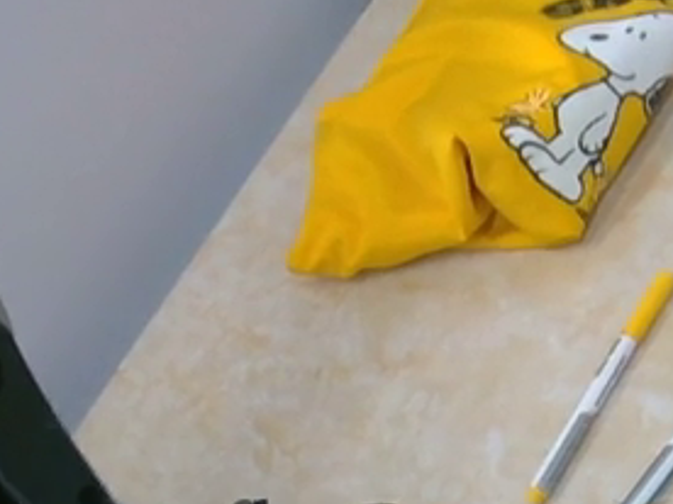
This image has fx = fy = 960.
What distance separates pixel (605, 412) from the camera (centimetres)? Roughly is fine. The depth is 47 centimetres.
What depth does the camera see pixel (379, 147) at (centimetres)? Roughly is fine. The camera is 65 centimetres from pixel (379, 147).
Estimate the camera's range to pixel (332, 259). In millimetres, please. It's roughly 638 millimetres from the lens.
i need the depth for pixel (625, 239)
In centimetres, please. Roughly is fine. It's roughly 54 centimetres from the lens.
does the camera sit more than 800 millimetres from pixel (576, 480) nope
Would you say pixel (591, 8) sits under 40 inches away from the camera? yep
